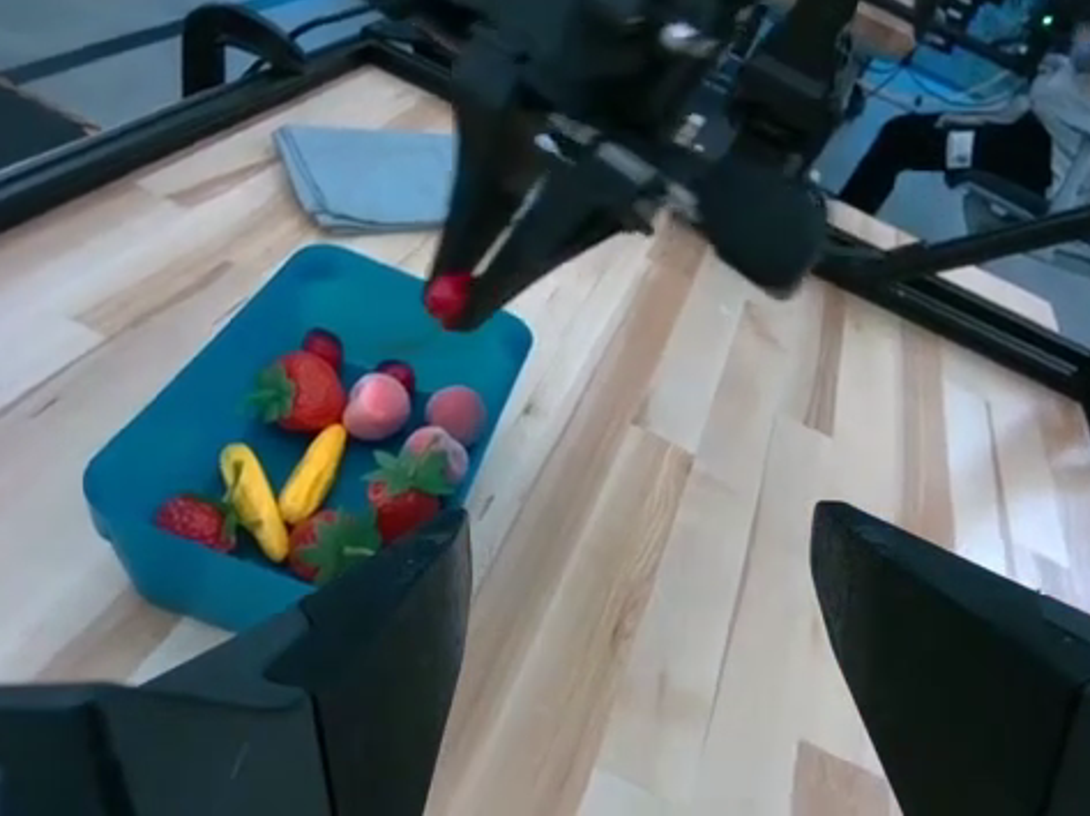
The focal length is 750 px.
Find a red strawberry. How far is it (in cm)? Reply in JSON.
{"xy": [298, 397], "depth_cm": 35.6}
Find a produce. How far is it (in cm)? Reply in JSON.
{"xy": [252, 496], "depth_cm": 32.5}
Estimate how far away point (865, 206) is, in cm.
243.6
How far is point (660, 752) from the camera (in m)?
0.320
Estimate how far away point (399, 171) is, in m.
0.560
